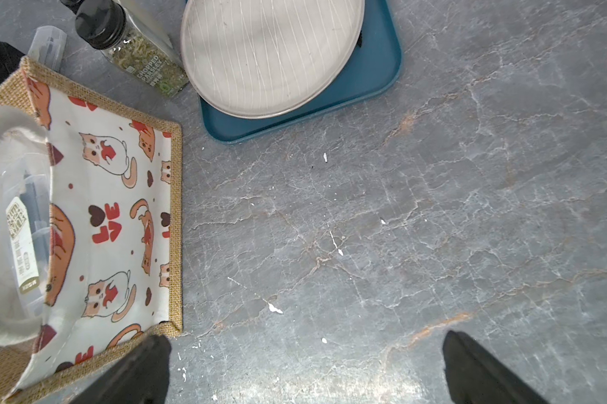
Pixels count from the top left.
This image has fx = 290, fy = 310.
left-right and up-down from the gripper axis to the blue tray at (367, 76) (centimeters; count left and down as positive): [-5.9, -5.2]
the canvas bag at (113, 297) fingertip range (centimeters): 20.4
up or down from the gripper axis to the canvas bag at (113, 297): down
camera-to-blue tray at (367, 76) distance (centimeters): 28.7
